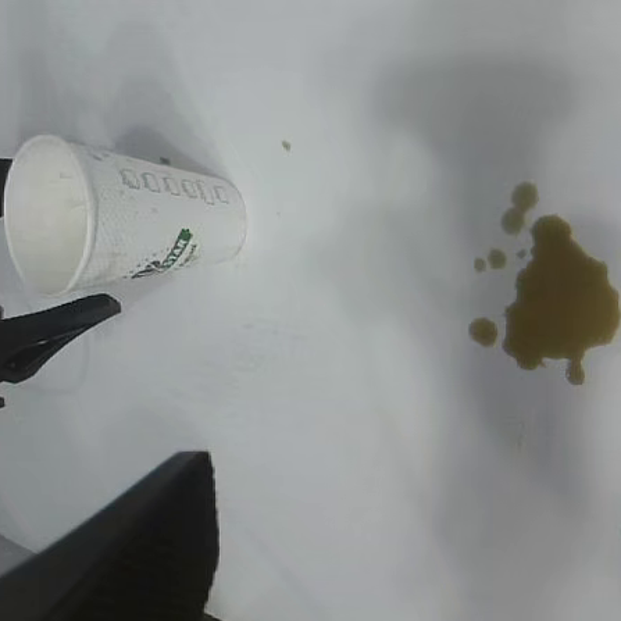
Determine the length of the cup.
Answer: 12.6 centimeters.
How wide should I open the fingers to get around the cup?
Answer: 6.5 centimeters.
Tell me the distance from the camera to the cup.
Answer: 31.6 centimeters.
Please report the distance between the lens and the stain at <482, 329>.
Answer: 36.4 centimeters.
